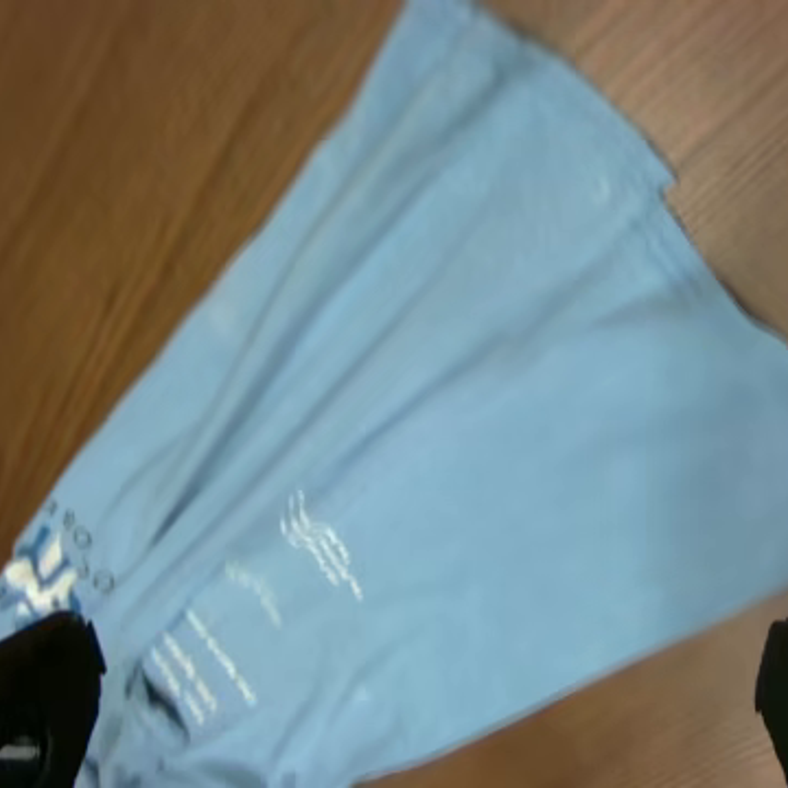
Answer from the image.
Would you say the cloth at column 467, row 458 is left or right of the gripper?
right
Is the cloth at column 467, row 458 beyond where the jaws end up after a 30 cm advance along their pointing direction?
no
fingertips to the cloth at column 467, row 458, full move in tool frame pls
1.8 cm to the right, 11.4 cm down, 25.1 cm forward
